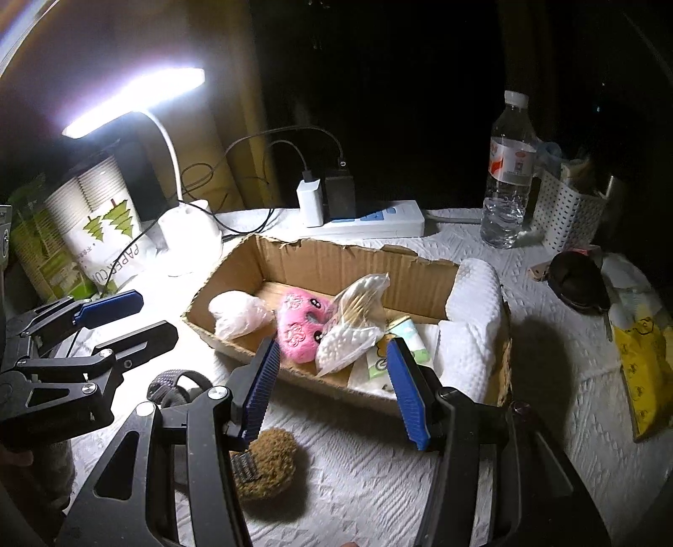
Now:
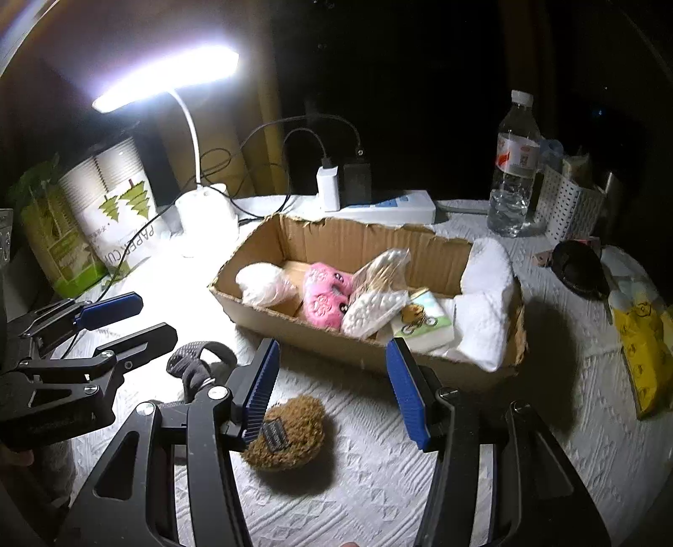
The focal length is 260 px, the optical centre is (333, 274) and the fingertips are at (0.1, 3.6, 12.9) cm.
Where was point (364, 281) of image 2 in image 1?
[337, 311]
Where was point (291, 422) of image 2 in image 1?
[261, 456]
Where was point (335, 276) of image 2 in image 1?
[311, 302]
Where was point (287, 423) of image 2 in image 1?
[257, 456]
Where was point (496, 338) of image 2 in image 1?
[476, 380]
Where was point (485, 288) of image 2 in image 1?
[470, 318]
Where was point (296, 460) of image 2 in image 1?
[266, 492]
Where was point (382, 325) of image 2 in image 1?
[357, 356]
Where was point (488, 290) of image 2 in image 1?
[473, 321]
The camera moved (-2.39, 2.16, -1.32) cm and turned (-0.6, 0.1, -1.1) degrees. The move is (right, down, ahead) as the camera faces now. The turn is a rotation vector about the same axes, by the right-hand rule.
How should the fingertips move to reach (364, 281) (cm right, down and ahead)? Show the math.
In image 1: (337, 311)
Lens distortion: small
Without the rotation = (337, 311) rotated by (0.6, -0.1, 1.1) degrees = (336, 308)
Disparity in x = 336 − 364 = -28 px
Pixels from centre = 336 − 333 = 3 px
Depth = (focal length × move right − pixels from centre × move ahead) / disparity = (260 × (-2.39) − 3 × (-1.32)) / (-28) = (-621.4 − (-3.96)) / (-28) = -617.44 / (-28) = 22.1 cm
Right of the camera = (x − centre x) × depth / focal length = (364 − 333) × 22.1 / 260 = 2.6 cm
Down from the camera = (y − centre y) × depth / focal length = (281 − 274) × 22.1 / 260 = 0.6 cm
Offset = (right, down, depth) − fingertips = (2.6, 0.6, 22.1) − (0.1, 3.6, 12.9) = (2.5, -3.0, 9.2) cm
Between the fingers? no
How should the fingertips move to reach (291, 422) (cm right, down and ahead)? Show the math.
In image 1: (261, 456)
Lens distortion: too large to triangulate
Depth by eye ≈ 15.8 cm
Right of the camera ≈ -2.9 cm
Down from the camera ≈ 10.3 cm
Offset = (right, down, depth) − fingertips = (-2.9, 10.3, 15.8) − (0.1, 3.6, 12.9) = (-3.0, 6.7, 2.9) cm
Between the fingers? no
